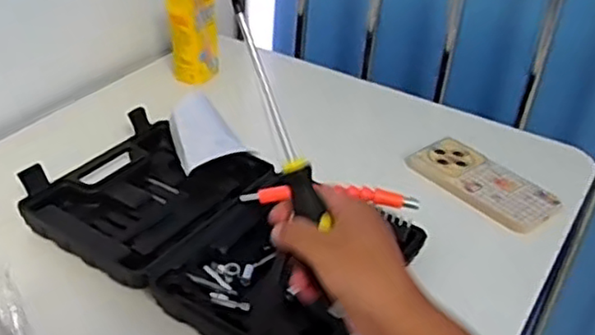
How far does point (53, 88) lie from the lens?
0.951 m

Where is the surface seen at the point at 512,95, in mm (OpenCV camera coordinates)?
(317, -107, 986)

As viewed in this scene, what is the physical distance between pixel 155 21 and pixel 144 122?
281 mm

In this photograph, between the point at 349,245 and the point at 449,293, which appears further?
the point at 449,293

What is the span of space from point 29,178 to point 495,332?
1.902 feet

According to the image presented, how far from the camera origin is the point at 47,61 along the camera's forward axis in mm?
942

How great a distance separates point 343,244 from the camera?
42.1 cm

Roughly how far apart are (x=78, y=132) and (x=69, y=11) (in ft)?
0.611

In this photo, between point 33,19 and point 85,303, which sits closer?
point 85,303

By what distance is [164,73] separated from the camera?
962 mm

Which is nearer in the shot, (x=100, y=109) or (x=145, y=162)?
(x=145, y=162)

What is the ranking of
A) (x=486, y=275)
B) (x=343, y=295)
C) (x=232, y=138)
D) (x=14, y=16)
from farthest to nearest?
1. (x=14, y=16)
2. (x=486, y=275)
3. (x=232, y=138)
4. (x=343, y=295)

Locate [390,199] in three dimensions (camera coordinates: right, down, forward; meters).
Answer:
(0.088, 0.030, 0.627)

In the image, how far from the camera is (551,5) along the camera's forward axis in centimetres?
90.1

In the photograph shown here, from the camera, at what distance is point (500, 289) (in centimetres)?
81.0

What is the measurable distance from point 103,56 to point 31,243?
42.6 cm

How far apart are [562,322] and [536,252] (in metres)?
0.469

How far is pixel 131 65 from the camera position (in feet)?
3.204

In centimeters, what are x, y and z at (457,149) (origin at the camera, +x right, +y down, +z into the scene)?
(18.7, -2.1, 77.8)

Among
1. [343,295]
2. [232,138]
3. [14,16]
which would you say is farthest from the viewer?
[14,16]

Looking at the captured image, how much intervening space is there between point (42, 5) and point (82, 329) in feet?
1.867

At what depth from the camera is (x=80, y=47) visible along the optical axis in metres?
0.955

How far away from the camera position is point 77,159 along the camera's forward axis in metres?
0.892
